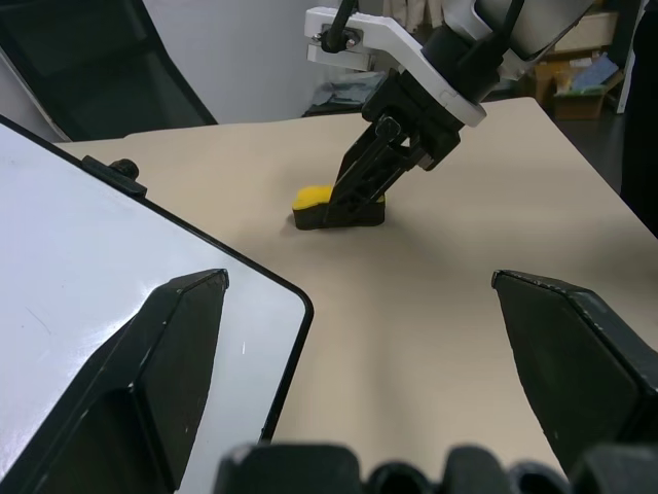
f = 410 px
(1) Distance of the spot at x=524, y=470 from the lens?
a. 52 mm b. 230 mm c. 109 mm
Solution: a
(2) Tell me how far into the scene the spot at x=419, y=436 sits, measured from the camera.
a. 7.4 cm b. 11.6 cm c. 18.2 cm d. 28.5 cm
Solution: c
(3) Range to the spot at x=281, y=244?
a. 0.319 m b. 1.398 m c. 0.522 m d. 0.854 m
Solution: a
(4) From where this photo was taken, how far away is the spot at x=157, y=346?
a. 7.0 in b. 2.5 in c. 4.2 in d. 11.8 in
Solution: b
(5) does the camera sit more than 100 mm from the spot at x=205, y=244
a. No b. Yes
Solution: b
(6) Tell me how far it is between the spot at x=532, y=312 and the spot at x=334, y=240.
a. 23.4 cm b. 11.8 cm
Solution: a
